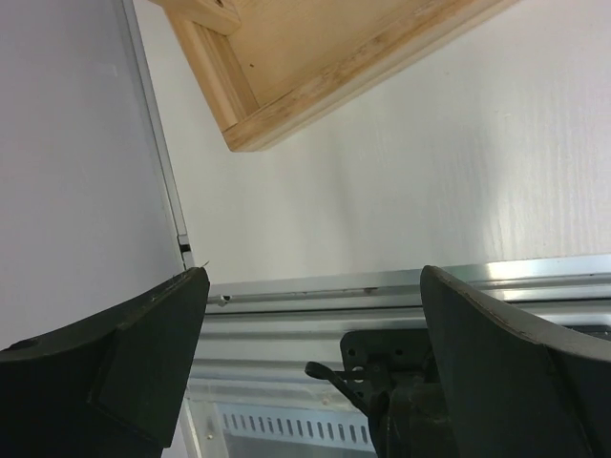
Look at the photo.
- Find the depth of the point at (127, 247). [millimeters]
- That's 379 millimeters.
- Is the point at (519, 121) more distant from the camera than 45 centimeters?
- no
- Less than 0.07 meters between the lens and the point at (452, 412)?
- no
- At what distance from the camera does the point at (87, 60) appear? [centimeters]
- 34.5 centimeters from the camera.
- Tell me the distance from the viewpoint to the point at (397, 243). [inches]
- Estimated at 11.5 inches.
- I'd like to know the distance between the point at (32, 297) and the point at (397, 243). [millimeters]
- I get 293 millimeters.
